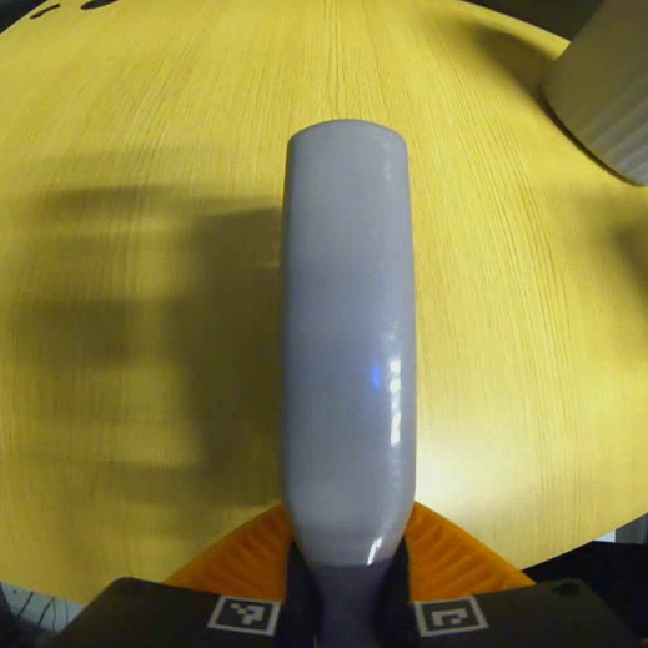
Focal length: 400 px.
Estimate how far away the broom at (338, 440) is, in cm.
11.0
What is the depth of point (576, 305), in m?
0.239
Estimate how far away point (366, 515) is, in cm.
9.5
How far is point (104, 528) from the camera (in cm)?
15.4
